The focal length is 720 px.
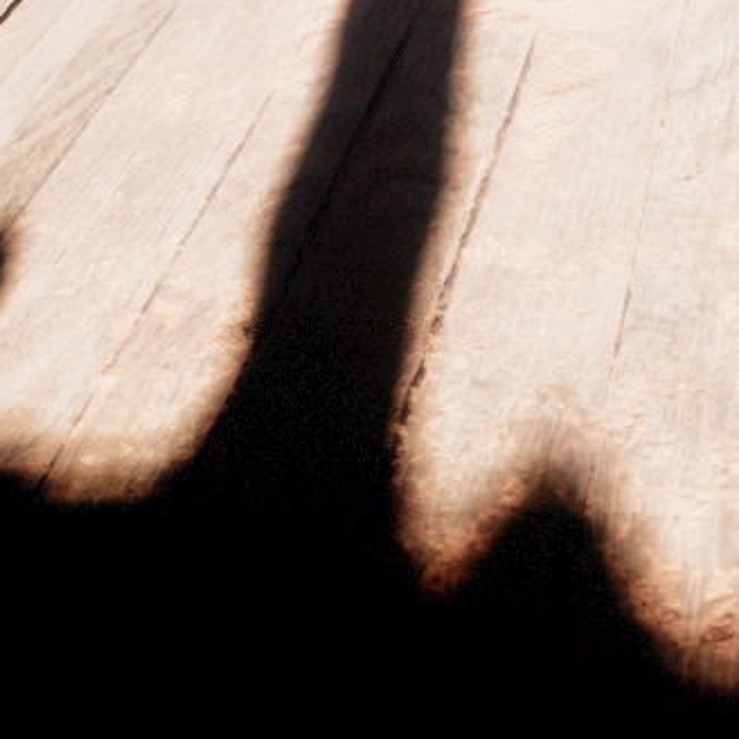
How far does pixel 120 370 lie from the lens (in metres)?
1.15

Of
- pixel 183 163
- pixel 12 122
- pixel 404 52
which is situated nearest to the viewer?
pixel 404 52

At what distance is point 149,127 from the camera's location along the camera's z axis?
1.51 m

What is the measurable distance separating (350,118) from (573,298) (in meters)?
0.58

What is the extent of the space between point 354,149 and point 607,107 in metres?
0.42

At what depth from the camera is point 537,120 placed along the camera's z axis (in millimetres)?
1039

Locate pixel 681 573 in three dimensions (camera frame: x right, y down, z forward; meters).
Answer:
(0.30, 0.19, 0.67)

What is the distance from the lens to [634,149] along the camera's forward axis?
0.95m

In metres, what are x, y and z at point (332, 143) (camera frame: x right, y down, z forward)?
(-0.06, -0.39, 1.22)

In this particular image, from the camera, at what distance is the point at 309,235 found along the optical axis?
112 cm

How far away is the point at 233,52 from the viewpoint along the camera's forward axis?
153 centimetres

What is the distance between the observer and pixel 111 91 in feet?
5.43

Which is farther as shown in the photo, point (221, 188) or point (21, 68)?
point (21, 68)

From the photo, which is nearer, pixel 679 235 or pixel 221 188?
pixel 679 235

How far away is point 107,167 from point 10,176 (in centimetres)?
29

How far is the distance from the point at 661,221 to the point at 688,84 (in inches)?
10.2

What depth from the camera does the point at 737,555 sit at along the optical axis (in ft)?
2.14

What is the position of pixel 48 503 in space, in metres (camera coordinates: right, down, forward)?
(-0.42, 0.17, 1.07)

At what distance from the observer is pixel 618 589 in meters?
0.69

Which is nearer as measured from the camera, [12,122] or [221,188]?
[221,188]

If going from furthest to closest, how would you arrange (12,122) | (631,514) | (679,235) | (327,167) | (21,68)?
(21,68) → (12,122) → (327,167) → (679,235) → (631,514)

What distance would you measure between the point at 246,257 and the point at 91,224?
0.41m

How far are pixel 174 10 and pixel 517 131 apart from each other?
1112 millimetres
